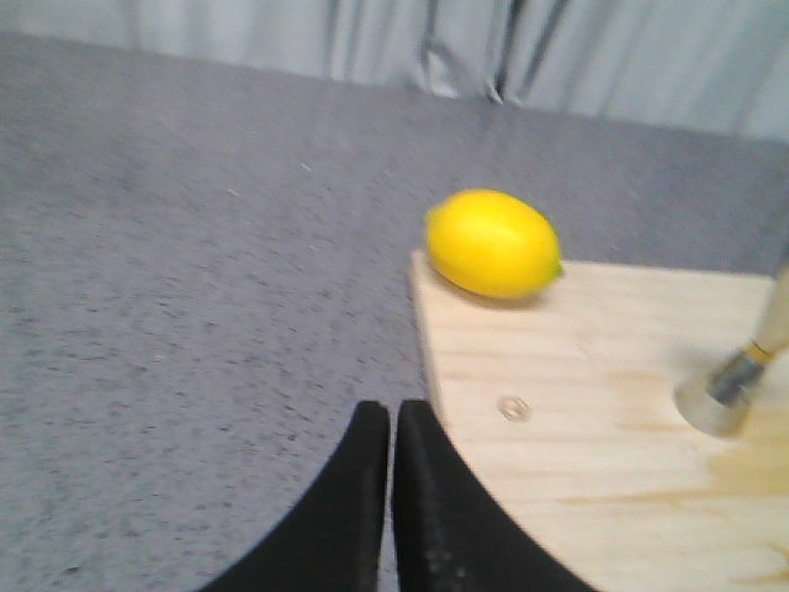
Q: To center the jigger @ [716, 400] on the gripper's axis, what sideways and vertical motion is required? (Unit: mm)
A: right by 179 mm, then down by 112 mm
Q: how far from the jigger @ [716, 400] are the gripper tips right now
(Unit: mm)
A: 284 mm
